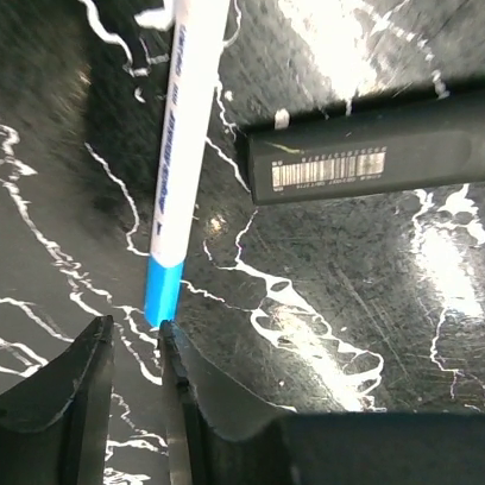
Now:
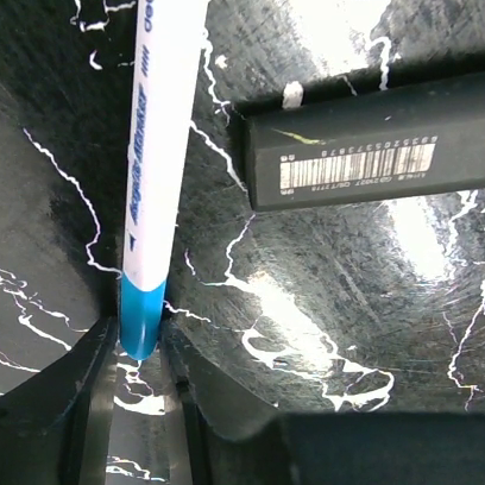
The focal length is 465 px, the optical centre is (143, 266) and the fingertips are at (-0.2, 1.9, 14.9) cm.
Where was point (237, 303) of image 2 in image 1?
[245, 286]
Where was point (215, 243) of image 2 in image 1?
[227, 233]
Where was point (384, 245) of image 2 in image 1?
[362, 237]
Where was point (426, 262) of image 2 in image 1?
[398, 252]
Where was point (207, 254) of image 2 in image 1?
[220, 243]
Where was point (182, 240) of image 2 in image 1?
[202, 231]
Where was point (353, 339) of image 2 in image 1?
[344, 321]
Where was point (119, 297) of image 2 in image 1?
[149, 278]
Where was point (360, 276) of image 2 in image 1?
[345, 264]
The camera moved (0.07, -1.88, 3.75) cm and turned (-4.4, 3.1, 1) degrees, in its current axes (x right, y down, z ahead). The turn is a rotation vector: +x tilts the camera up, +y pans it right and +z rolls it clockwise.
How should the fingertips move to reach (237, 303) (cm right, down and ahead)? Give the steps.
Match in image 1: (245, 286)
Lens distortion: small
With the camera's turn undone = (245, 286) rotated by (4.4, -3.1, -1) degrees = (219, 249)
Disparity in y = 249 − 303 = -54 px
Pixels from centre = 249 − 266 = -17 px
Depth = (focal length × move down − pixels from centre × move ahead) / disparity = (465 × (-1.88) − (-17) × 3.75) / (-54) = (-874.2 − (-63.75)) / (-54) = -810.45 / (-54) = 15.0 cm
Right of the camera = (x − centre x) × depth / focal length = (237 − 143) × 15.0 / 465 = 3.0 cm
Down from the camera = (y − centre y) × depth / focal length = (303 − 266) × 15.0 / 465 = 1.2 cm
Offset = (right, down, depth) − fingertips = (3.0, 1.2, 15.0) − (-0.2, 1.9, 14.9) = (3.2, -0.7, 0.1) cm
If I closed now, would that point be between the fingertips? maybe
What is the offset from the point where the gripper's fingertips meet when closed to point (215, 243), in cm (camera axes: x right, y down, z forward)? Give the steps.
Match in image 1: (227, 233)
Lens distortion: small
With the camera's turn undone = (227, 233) rotated by (4.4, -3.1, -1) degrees = (201, 196)
Disparity in y = 196 − 243 = -47 px
Pixels from centre = 196 − 266 = -70 px
Depth = (focal length × move down − pixels from centre × move ahead) / disparity = (465 × (-1.88) − (-70) × 3.75) / (-47) = (-874.2 − (-262.5)) / (-47) = -611.7 / (-47) = 13.0 cm
Right of the camera = (x − centre x) × depth / focal length = (215 − 143) × 13.0 / 465 = 2.0 cm
Down from the camera = (y − centre y) × depth / focal length = (243 − 266) × 13.0 / 465 = -0.6 cm
Offset = (right, down, depth) − fingertips = (2.0, -0.6, 13.0) − (-0.2, 1.9, 14.9) = (2.2, -2.5, -1.9) cm
If I closed now, would that point be between the fingertips? no
